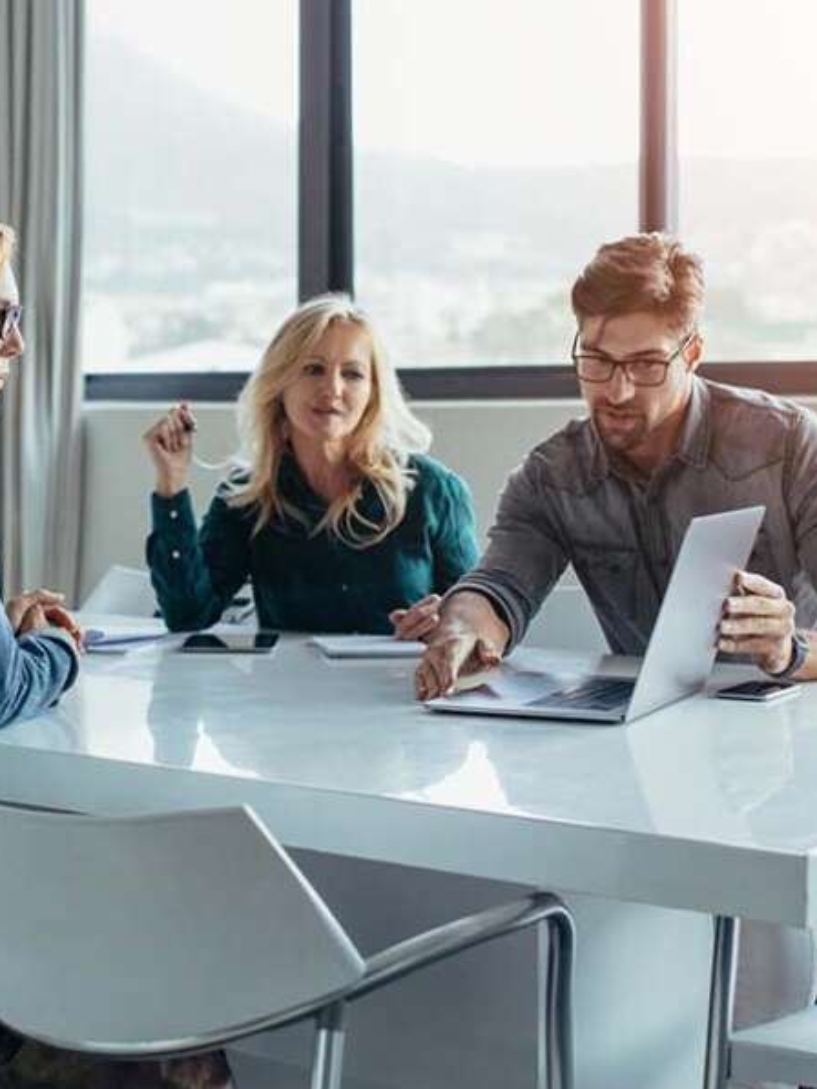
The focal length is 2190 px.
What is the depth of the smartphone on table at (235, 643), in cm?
297.9
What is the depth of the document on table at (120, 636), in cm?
318.8
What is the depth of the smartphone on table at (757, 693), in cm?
245.1
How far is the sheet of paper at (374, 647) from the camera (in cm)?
288.1
